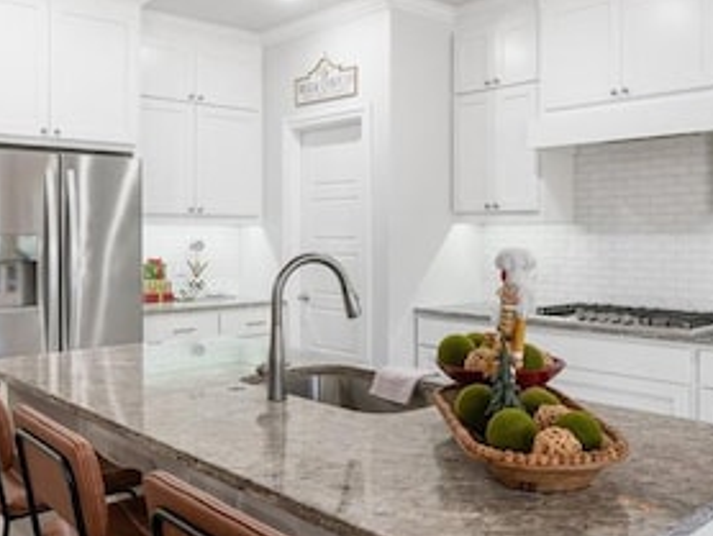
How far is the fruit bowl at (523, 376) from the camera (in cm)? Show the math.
Edges: (448, 379), (565, 367)
Real size ≈ 23.9 cm
Apparent size = √((565 - 448)² + (379 - 367)²) = 118 px
Focal length ≈ 790 px
Distance from the camera = focal length · real size / apparent size = 790 · 23.9 / 118 = 160.0 cm
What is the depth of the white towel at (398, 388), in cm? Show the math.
Edges: (373, 377), (426, 377)
Real size ≈ 14.6 cm
Apparent size = 426 - 373 = 53 px
Distance from the camera = focal length · real size / apparent size = 790 · 14.6 / 53 = 217.6 cm
